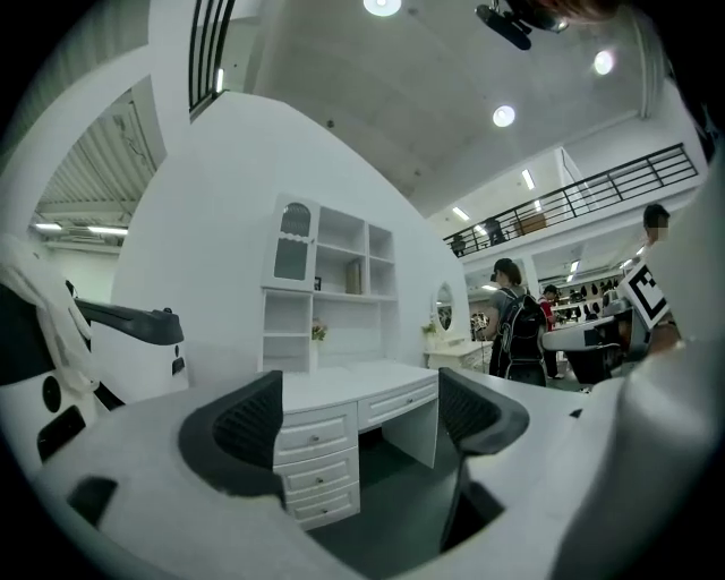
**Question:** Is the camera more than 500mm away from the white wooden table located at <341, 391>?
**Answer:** Yes

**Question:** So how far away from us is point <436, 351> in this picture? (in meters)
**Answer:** 1.709m

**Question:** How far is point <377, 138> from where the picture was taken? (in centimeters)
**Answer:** 409.8cm

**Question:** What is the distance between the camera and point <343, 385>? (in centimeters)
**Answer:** 78.9cm

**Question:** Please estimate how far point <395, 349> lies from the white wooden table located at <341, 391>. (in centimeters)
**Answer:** 73.6cm

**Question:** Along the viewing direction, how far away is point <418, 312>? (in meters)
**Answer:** 1.849m

